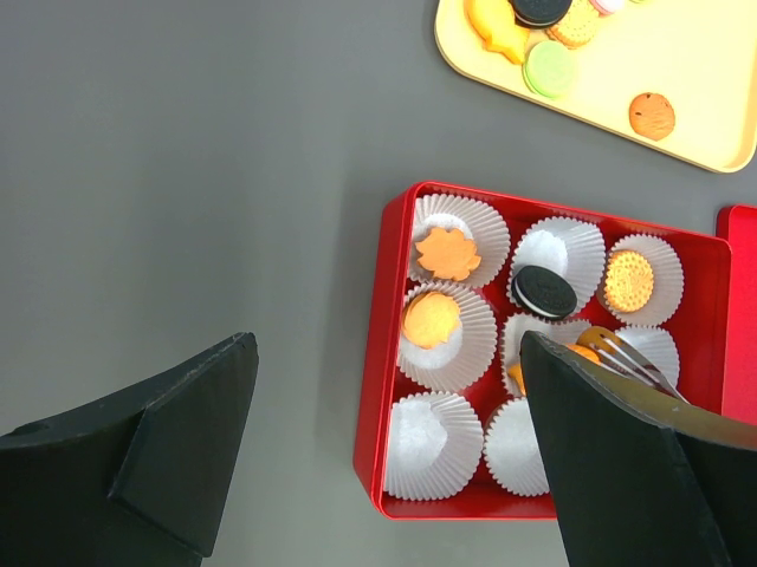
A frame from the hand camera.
After a quarter turn to the right, which edge would the red box at 698,325 be closer to, the top or bottom? Answer: bottom
If the photo were flipped upside down, which of the white paper cup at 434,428 or the orange cookie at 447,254 would end up nearer the bottom edge? Answer: the orange cookie
